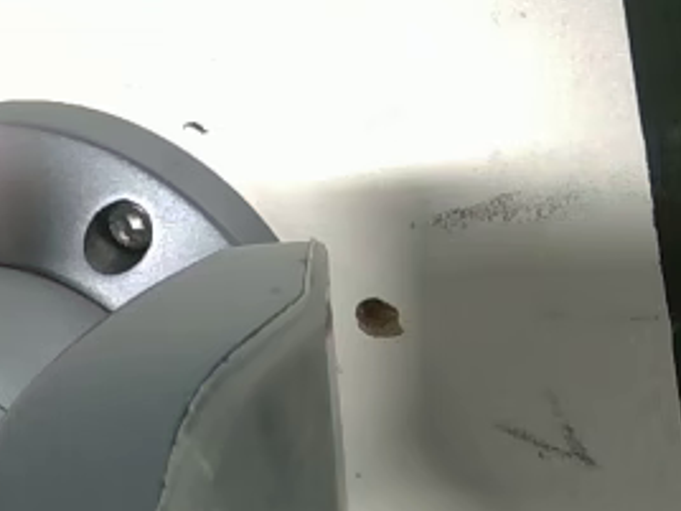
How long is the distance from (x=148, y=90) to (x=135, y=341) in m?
0.090

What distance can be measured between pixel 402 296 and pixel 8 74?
0.274 ft

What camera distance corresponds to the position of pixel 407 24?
15.9cm

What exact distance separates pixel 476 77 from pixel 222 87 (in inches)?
1.73

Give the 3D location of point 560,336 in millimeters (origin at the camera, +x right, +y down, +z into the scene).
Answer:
(40, 15, 180)

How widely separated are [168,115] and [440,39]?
5.2 cm

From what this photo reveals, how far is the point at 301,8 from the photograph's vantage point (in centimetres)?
16.3

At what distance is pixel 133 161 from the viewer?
0.577ft

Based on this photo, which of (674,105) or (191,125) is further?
(191,125)

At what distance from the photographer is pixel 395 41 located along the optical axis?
0.161m

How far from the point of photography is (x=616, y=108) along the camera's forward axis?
15.6 cm

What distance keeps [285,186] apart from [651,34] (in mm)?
66

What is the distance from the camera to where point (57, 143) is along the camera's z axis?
0.581 feet

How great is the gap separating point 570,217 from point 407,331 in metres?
0.039

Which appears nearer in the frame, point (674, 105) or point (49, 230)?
point (674, 105)

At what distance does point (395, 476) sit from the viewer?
0.208m

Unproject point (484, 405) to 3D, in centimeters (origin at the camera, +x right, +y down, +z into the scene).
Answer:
(2.8, 2.9, 19.2)

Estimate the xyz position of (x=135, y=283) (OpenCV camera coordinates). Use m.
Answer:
(-0.036, 0.005, 0.176)

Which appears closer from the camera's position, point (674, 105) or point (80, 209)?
point (674, 105)

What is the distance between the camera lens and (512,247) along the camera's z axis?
0.570 ft

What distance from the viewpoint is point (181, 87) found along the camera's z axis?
0.176m
